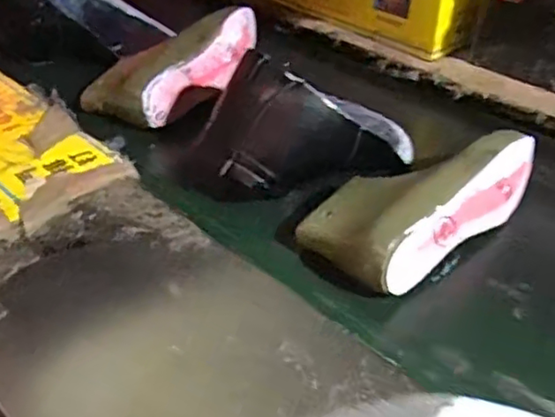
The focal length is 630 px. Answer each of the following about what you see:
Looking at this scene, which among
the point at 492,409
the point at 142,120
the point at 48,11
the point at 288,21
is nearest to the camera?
the point at 492,409

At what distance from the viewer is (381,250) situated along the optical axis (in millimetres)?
516

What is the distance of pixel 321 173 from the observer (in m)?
0.624

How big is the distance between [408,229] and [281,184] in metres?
0.148

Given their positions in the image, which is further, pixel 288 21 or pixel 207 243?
pixel 288 21

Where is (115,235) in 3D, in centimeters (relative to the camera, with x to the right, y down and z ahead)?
(-14.3, 2.4, 55.7)

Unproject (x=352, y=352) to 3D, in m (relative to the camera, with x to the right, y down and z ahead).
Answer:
(0.055, 0.106, 0.465)

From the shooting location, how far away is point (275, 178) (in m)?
0.613

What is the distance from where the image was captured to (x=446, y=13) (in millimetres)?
844

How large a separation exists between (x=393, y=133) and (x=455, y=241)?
229 millimetres

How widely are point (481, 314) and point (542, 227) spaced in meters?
0.125

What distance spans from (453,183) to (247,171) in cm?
19.5

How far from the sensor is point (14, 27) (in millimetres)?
811

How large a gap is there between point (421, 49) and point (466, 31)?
0.072m

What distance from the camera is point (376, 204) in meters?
0.558

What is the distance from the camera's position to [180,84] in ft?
2.487

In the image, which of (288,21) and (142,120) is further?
(288,21)

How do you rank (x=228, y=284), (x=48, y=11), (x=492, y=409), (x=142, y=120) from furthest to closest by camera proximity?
(x=48, y=11)
(x=142, y=120)
(x=228, y=284)
(x=492, y=409)

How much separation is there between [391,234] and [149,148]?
335mm

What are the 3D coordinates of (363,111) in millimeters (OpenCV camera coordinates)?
(107, -121, 787)

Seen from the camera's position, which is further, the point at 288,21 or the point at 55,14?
the point at 288,21

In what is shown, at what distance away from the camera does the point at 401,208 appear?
0.543 m

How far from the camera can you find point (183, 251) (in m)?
0.546
